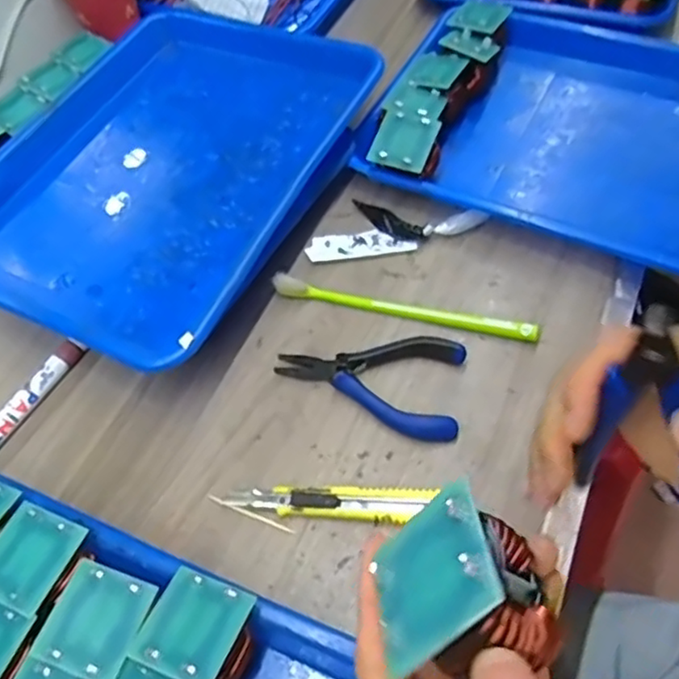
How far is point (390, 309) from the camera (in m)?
0.45
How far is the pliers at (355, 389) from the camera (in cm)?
42.7
